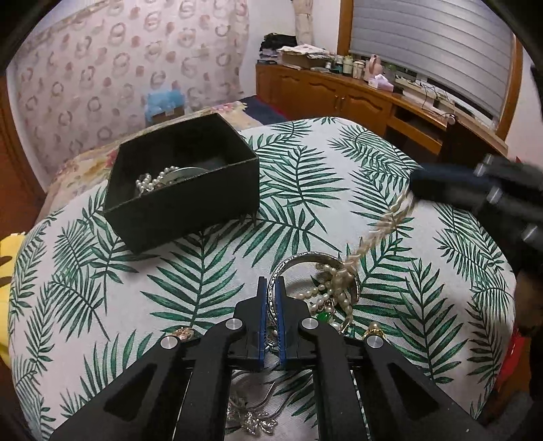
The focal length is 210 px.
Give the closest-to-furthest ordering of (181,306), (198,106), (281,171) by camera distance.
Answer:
(181,306) → (281,171) → (198,106)

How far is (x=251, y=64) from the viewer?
1654 mm

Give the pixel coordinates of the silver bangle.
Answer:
(272, 289)

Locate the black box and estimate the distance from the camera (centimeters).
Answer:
[183, 200], 14.6 centimeters

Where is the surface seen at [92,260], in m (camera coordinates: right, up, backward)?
(-0.179, -0.030, -0.152)

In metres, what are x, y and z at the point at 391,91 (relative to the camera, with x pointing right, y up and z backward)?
(0.799, 0.924, -0.985)

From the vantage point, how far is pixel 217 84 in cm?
161.4

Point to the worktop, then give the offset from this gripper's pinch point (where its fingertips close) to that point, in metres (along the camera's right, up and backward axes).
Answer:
[204,271], offset (-0.051, 0.003, -0.024)

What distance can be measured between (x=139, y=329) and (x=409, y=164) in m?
0.401

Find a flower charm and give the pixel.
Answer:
(258, 424)

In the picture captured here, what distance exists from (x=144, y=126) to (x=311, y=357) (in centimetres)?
213.7

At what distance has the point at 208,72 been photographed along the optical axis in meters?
1.483

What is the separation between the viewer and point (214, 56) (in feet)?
4.545

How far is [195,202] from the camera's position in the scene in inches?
6.03

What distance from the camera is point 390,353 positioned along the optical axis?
5.7cm

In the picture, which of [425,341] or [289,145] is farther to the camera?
[289,145]

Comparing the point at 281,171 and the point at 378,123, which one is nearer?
the point at 281,171

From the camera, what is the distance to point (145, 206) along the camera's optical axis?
5.18 inches

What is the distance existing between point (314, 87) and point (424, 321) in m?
1.667

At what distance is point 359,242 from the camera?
0.576 ft

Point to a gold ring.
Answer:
[373,329]

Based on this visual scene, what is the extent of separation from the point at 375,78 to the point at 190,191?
1441mm
